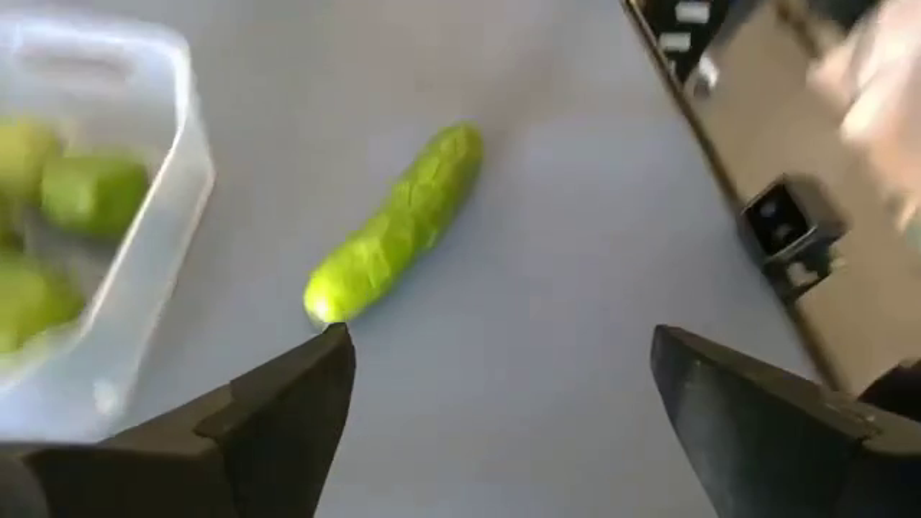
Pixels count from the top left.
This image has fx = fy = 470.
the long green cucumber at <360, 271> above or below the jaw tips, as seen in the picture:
above
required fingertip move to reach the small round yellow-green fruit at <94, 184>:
left 19.9 centimeters, up 1.3 centimeters, forward 13.6 centimeters
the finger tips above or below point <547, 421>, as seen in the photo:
above
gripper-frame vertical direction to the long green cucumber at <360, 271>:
down
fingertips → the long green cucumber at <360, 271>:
14.4 centimeters
